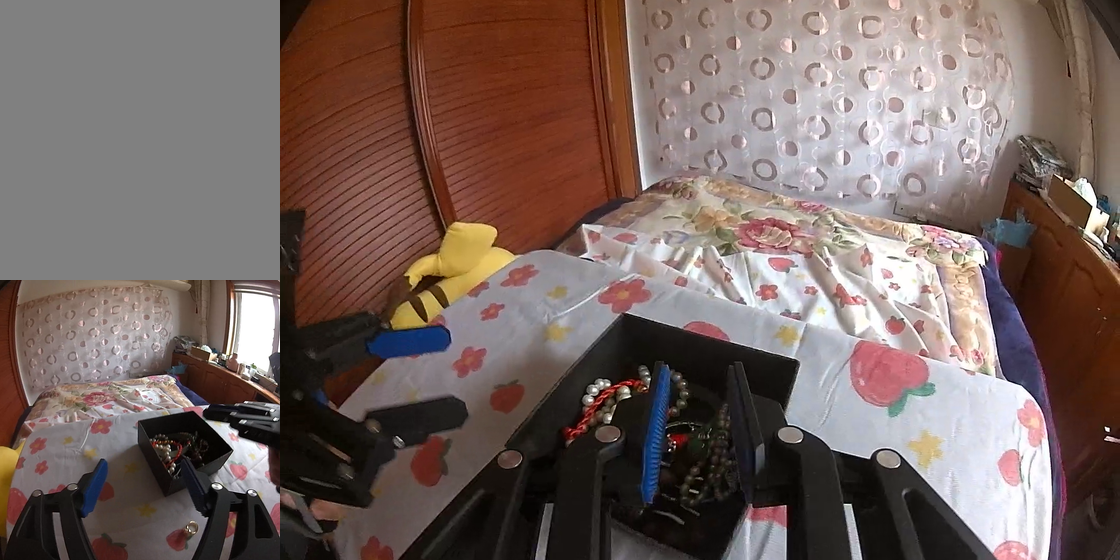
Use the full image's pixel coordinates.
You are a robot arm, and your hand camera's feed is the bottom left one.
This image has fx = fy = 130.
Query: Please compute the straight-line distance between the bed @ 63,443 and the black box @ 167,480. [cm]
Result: roughly 23.1 cm
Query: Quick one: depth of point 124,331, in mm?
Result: It's roughly 1591 mm from the lens.
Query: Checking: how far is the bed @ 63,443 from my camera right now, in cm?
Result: That's 25.5 cm.
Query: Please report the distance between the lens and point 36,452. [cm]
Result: 22.7 cm from the camera.
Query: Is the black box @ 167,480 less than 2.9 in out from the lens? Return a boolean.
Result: False
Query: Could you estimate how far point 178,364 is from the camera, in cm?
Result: Estimated at 196.7 cm.
